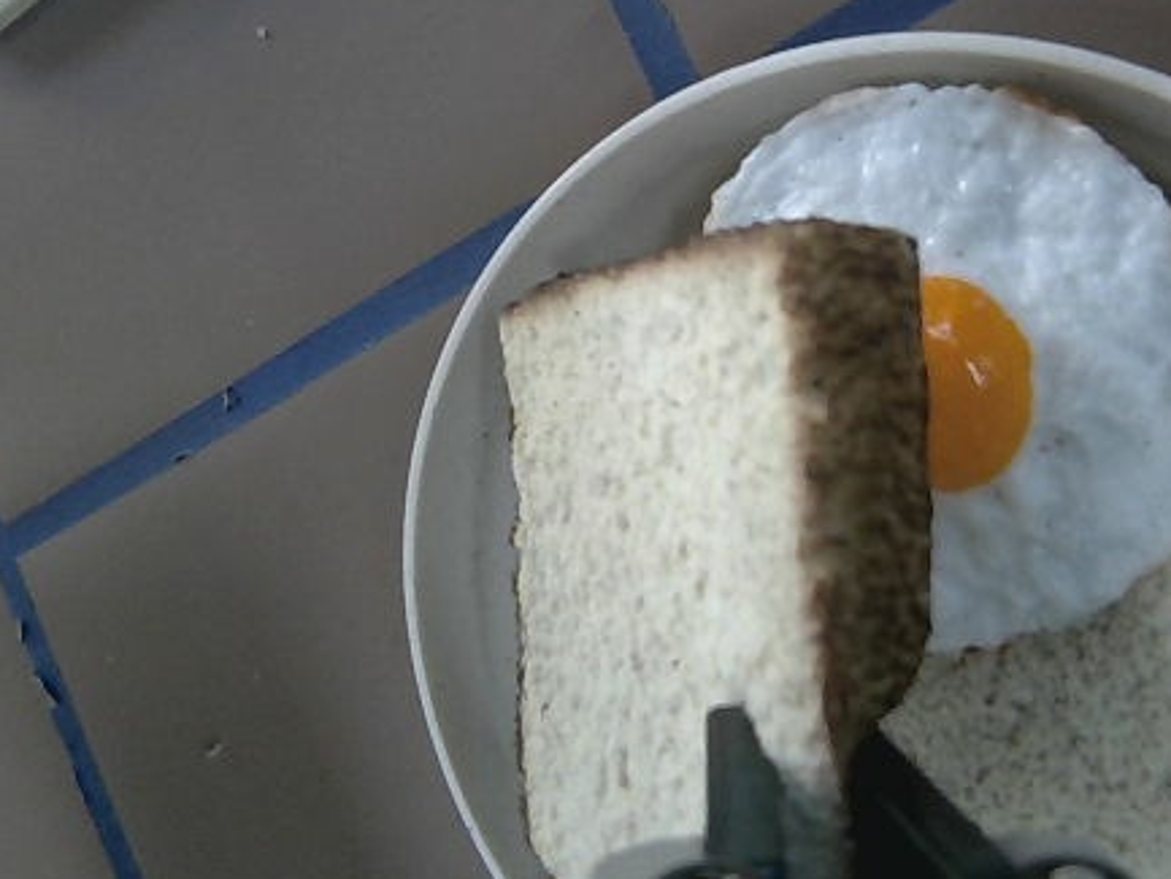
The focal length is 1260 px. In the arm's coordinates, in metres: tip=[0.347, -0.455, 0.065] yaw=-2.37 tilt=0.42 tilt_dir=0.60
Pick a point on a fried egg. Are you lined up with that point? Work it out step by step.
Fried egg: pixel (1037, 334)
Going straight down, the gripper lands at: (920, 660)
Gap right in the picture ≈ 0.022 m
Gap up in the picture ≈ 0.055 m
Picture right, in the arm's axes = (cos(yaw), sin(yaw)) = (cos(-2.37), sin(-2.37)) = (-0.717, -0.697)
Picture up, in the arm's axes = (-sin(yaw), cos(yaw)) = (0.697, -0.717)
Move = gap right · picture right + gap up · picture up = 0.022 · (-0.717, -0.697) + 0.055 · (0.697, -0.717) = (0.023, -0.055) m
Target = tip + move = (0.347, -0.455) + (0.023, -0.055) = (0.370, -0.510) m
Distance to move = √(0.023² + (-0.055)²) = 0.060 m
Lined up (within 0.02 m)? 0.060 ≥ 0.02, so no
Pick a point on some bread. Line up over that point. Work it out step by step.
Bread: pixel (685, 607)
Going straight down, the gripper lands at: (920, 660)
Gap right in the picture ≈ -0.012 m
Gap up in the picture ≈ 0.025 m
Picture right, in the arm's axes = (cos(yaw), sin(yaw)) = (cos(-2.37), sin(-2.37)) = (-0.717, -0.697)
Picture up, in the arm's axes = (-sin(yaw), cos(yaw)) = (0.697, -0.717)
Move = gap right · picture right + gap up · picture up = -0.012 · (-0.717, -0.697) + 0.025 · (0.697, -0.717) = (0.026, -0.010) m
Target = tip + move = (0.347, -0.455) + (0.026, -0.010) = (0.373, -0.465) m
Distance to move = √(0.026² + (-0.010)²) = 0.028 m
Lined up already (within 0.02 m)? 0.028 ≥ 0.02, so no
